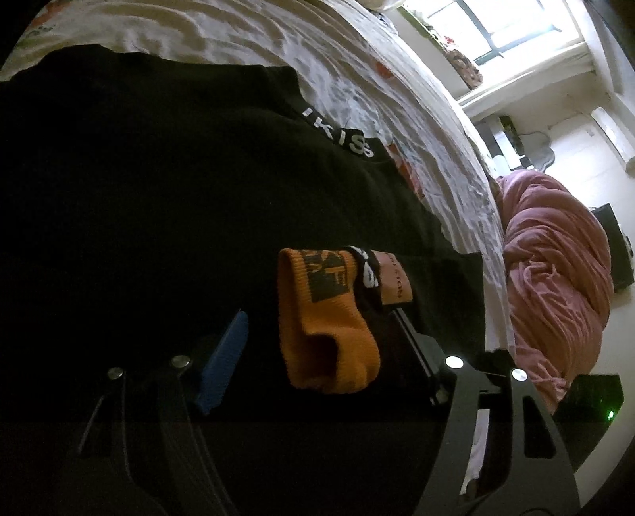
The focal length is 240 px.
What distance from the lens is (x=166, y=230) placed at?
10.0 centimetres

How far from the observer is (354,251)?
0.160m

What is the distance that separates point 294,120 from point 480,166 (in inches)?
36.36

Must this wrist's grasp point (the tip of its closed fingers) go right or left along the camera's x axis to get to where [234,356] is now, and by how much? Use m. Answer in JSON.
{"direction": "left", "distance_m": 0.034}

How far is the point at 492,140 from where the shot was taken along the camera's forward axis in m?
2.100

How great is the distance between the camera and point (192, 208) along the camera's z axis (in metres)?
0.110

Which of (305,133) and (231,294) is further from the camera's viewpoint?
(305,133)

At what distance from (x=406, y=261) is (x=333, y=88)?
22.8 cm

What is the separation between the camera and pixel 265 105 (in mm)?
161

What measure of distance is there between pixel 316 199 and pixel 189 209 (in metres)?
0.084

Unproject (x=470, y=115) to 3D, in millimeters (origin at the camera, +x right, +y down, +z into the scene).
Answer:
(1752, -1569, 2066)

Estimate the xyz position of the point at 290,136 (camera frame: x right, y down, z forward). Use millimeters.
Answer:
(-19, -86, 166)

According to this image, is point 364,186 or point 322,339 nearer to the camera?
point 322,339

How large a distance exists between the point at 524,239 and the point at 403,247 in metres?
0.638

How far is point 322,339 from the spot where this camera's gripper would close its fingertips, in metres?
0.017

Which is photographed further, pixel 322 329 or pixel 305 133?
pixel 305 133

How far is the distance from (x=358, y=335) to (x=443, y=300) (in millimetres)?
152

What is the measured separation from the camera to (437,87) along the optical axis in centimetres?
92.3

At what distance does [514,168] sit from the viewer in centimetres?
172.3

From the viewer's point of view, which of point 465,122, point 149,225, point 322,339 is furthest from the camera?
point 465,122

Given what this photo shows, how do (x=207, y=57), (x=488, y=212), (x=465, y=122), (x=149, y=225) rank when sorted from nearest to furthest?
1. (x=149, y=225)
2. (x=207, y=57)
3. (x=488, y=212)
4. (x=465, y=122)

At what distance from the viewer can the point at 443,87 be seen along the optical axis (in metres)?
1.106

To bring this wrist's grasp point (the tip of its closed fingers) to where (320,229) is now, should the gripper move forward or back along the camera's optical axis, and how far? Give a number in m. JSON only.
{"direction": "forward", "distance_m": 0.027}

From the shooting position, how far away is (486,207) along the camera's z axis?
0.549 metres

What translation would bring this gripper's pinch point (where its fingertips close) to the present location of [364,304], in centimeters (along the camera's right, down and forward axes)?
(3.2, 0.0, 2.9)

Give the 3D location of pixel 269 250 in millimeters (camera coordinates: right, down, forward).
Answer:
(-26, -1, 134)

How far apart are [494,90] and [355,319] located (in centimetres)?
300.2
